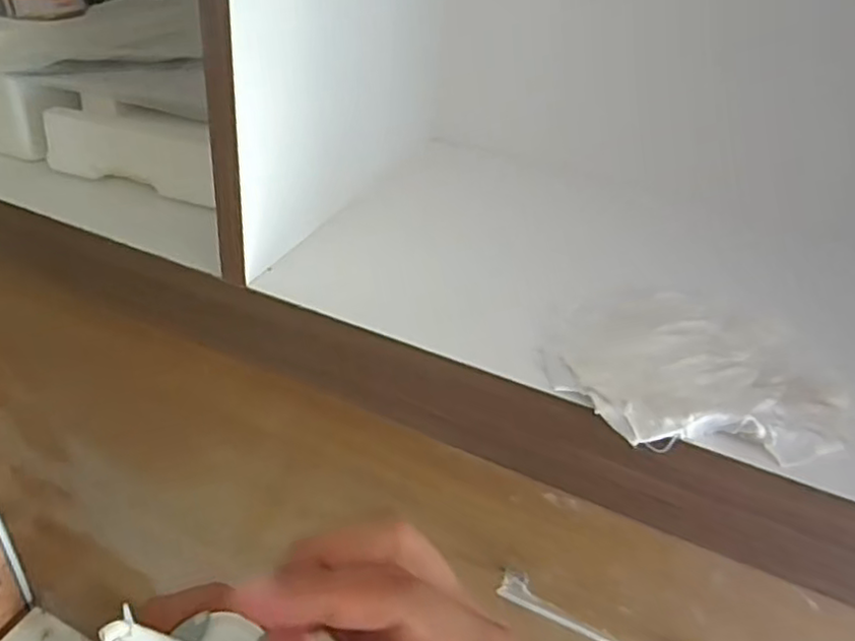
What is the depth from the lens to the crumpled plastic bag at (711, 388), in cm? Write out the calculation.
Opposite edges: (542, 360), (848, 402)
Physical size across the view ≈ 21.1 cm
Apparent size = √((848 − 542)² + (402 − 360)²) = 309 px
Focal length ≈ 660 px
Depth = focal length × physical size ÷ apparent size = 660 × 21.1 ÷ 309 = 45.1 cm
